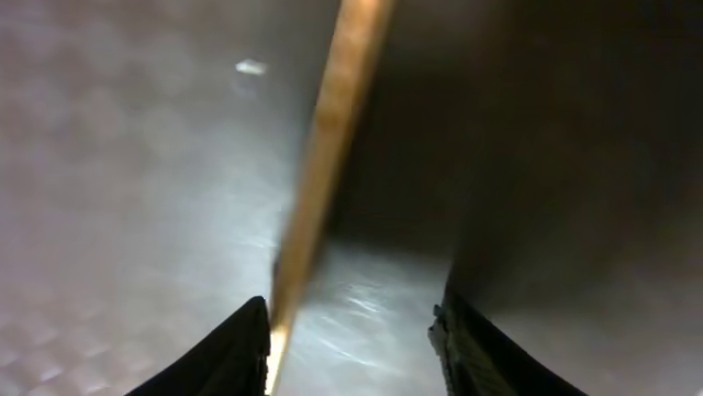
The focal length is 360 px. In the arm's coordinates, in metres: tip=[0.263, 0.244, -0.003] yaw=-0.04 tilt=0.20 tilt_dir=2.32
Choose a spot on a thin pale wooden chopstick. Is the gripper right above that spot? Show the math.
Thin pale wooden chopstick: pixel (328, 131)
Going straight down, the gripper lands at: (351, 311)
Error right in the picture ≈ -0.005 m
Error up in the picture ≈ 0.051 m
Picture right, in the arm's axes = (cos(yaw), sin(yaw)) = (cos(-0.04), sin(-0.04)) = (0.999, -0.040)
Picture up, in the arm's axes = (-sin(yaw), cos(yaw)) = (0.040, 0.999)
Move = error right × picture right + error up × picture up = -0.005 × (0.999, -0.040) + 0.051 × (0.040, 0.999) = (-0.003, 0.051) m
Goal = tip + move = (0.263, 0.244) + (-0.003, 0.051) = (0.260, 0.295) m
Length of the move = √((-0.003)² + 0.051²) = 0.051 m
Lined up (within 0.02 m)? 0.051 ≥ 0.02, so no
